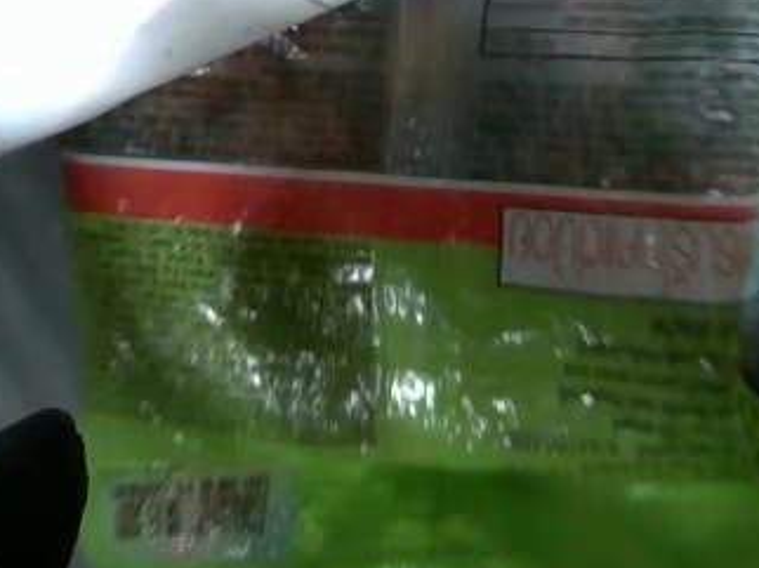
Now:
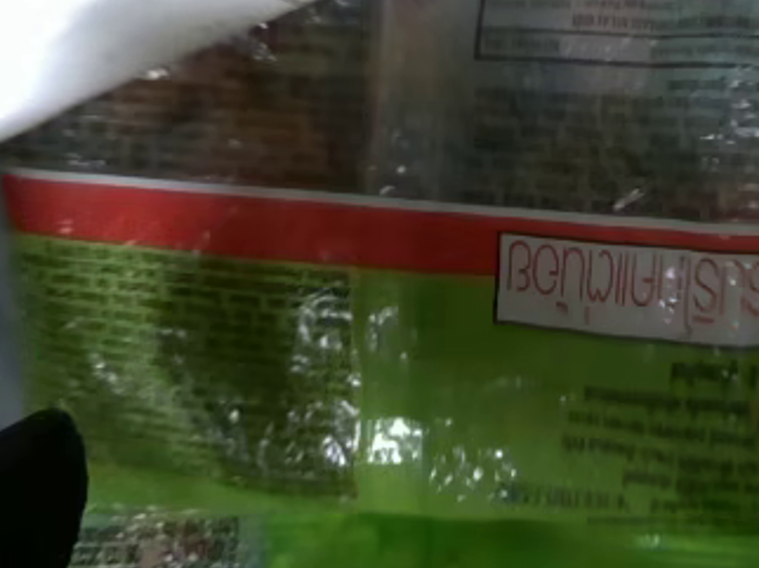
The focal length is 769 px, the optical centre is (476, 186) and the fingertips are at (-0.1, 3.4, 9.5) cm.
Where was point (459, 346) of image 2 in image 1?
[468, 307]
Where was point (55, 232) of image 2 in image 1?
[112, 210]
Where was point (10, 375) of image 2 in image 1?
[63, 348]
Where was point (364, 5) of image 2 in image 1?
[383, 10]
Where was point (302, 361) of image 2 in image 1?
[330, 323]
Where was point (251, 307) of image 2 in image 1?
[284, 275]
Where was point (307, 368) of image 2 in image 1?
[334, 329]
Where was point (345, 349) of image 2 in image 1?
[367, 312]
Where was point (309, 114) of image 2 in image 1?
[335, 105]
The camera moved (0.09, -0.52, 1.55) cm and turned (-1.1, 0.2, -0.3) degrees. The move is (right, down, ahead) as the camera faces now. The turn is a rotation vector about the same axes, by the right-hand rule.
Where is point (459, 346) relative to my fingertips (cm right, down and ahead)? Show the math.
Match in image 1: (468, 307)
Lens distortion: small
With the camera's turn undone = (468, 307) rotated by (1.1, -0.2, 0.3) degrees = (465, 292)
Disparity in y = 292 − 346 = -54 px
Pixels from centre = 292 − 186 = 106 px
Depth = (focal length × move down − pixels from centre × move ahead) / disparity = (769 × (-0.52) − 106 × 1.55) / (-54) = (-399.88 − 164.3) / (-54) = -564.18 / (-54) = 10.4 cm
Right of the camera = (x − centre x) × depth / focal length = (459 − 476) × 10.4 / 769 = -0.2 cm
Down from the camera = (y − centre y) × depth / focal length = (346 − 186) × 10.4 / 769 = 2.2 cm
Offset = (right, down, depth) − fingertips = (-0.2, 2.2, 10.4) − (-0.1, 3.4, 9.5) = (-0.1, -1.2, 0.9) cm
Between the fingers? maybe
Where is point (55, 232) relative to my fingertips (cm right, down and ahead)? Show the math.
Match in image 1: (112, 210)
Lens distortion: small
With the camera's turn undone = (112, 210) rotated by (1.1, -0.2, 0.3) degrees = (109, 193)
Disparity in x = 109 − 55 = 54 px
Pixels from centre = 109 − 476 = -367 px
Depth = (focal length × move right − pixels from centre × move ahead) / disparity = (769 × 0.09 − (-367) × 1.55) / 54 = (69.21 − (-568.85)) / 54 = 638.06 / 54 = 11.8 cm
Right of the camera = (x − centre x) × depth / focal length = (55 − 476) × 11.8 / 769 = -6.5 cm
Down from the camera = (y − centre y) × depth / focal length = (232 − 186) × 11.8 / 769 = 0.7 cm
Offset = (right, down, depth) − fingertips = (-6.5, 0.7, 11.8) − (-0.1, 3.4, 9.5) = (-6.4, -2.7, 2.3) cm
Between the fingers? no
